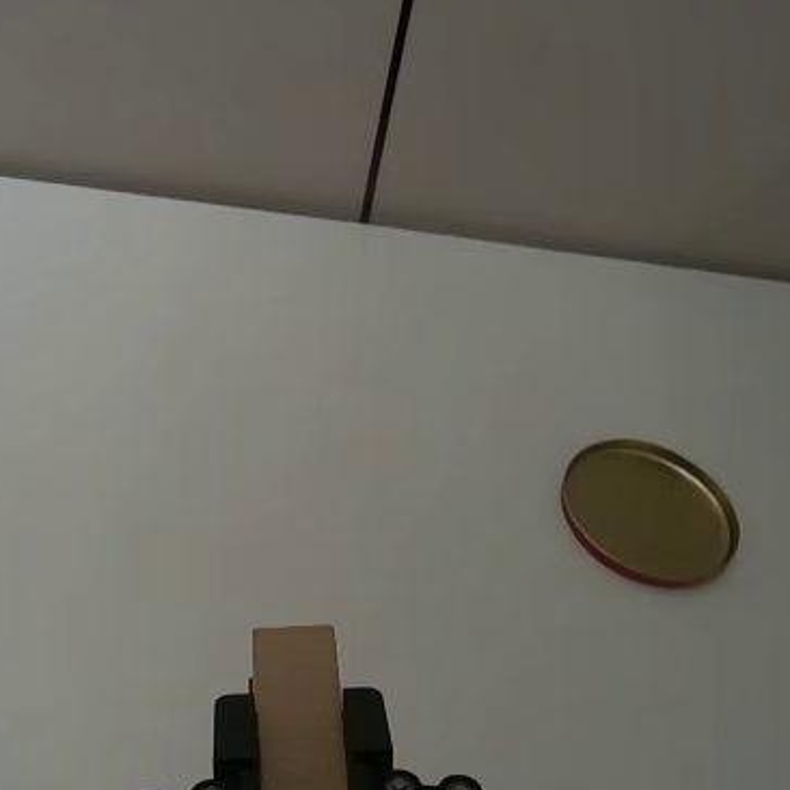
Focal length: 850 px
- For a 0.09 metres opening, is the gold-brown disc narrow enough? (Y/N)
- Y
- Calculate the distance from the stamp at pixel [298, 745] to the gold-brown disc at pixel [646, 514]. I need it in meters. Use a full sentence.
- The 3D distance between the stamp and the gold-brown disc comes to 0.191 metres.
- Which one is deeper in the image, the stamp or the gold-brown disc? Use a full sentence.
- Out of the gold-brown disc and the stamp, the one further from the camera is the gold-brown disc.
